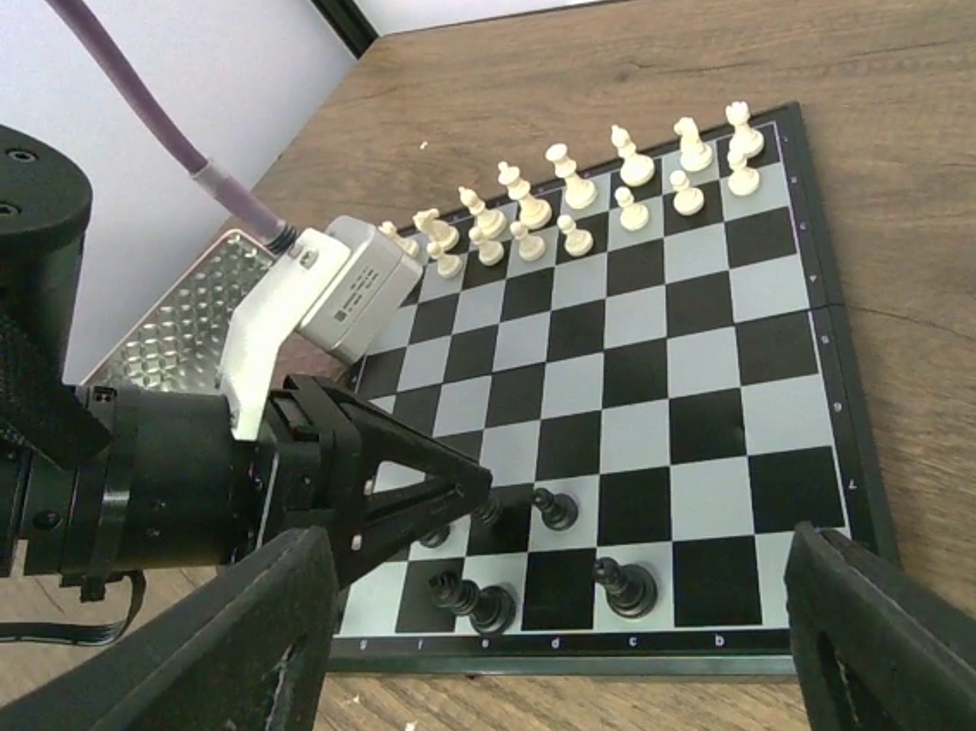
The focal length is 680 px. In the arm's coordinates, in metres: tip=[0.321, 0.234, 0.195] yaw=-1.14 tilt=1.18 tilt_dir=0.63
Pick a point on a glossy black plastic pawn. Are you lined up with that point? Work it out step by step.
Glossy black plastic pawn: at (557, 509)
Going straight down, the gripper lands: below the picture
Gap right in the picture ≈ -0.073 m
Gap up in the picture ≈ 0.088 m
Picture right, in the arm's axes = (cos(yaw), sin(yaw)) = (cos(-1.14), sin(-1.14)) = (0.418, -0.909)
Picture up, in the arm's axes = (-sin(yaw), cos(yaw)) = (0.909, 0.418)
Move = gap right · picture right + gap up · picture up = -0.073 · (0.418, -0.909) + 0.088 · (0.909, 0.418) = (0.049, 0.103) m
New position = tip + move = (0.321, 0.234) + (0.049, 0.103) = (0.370, 0.337) m
Distance to move = √(0.049² + 0.103²) = 0.114 m
Lined up (within 0.02 m)? 0.114 ≥ 0.02, so no
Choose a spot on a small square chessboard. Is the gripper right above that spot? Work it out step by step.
Small square chessboard: at (661, 378)
Going straight down, the gripper lands: below the picture
Gap right in the picture ≈ -0.024 m
Gap up in the picture ≈ 0.144 m
Picture right, in the arm's axes = (cos(yaw), sin(yaw)) = (cos(-1.14), sin(-1.14)) = (0.418, -0.909)
Picture up, in the arm's axes = (-sin(yaw), cos(yaw)) = (0.909, 0.418)
Move = gap right · picture right + gap up · picture up = -0.024 · (0.418, -0.909) + 0.144 · (0.909, 0.418) = (0.121, 0.082) m
New position = tip + move = (0.321, 0.234) + (0.121, 0.082) = (0.442, 0.316) m
Distance to move = √(0.121² + 0.082²) = 0.146 m
Lined up (within 0.02 m)? 0.146 ≥ 0.02, so no
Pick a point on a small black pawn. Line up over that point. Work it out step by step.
Small black pawn: at (630, 587)
Going straight down, the gripper lands: below the picture
Gap right in the picture ≈ -0.044 m
Gap up in the picture ≈ 0.052 m
Picture right, in the arm's axes = (cos(yaw), sin(yaw)) = (cos(-1.14), sin(-1.14)) = (0.418, -0.909)
Picture up, in the arm's axes = (-sin(yaw), cos(yaw)) = (0.909, 0.418)
Move = gap right · picture right + gap up · picture up = -0.044 · (0.418, -0.909) + 0.052 · (0.909, 0.418) = (0.029, 0.062) m
New position = tip + move = (0.321, 0.234) + (0.029, 0.062) = (0.350, 0.296) m
Distance to move = √(0.029² + 0.062²) = 0.068 m
Already lined up (within 0.02 m)? 0.068 ≥ 0.02, so no
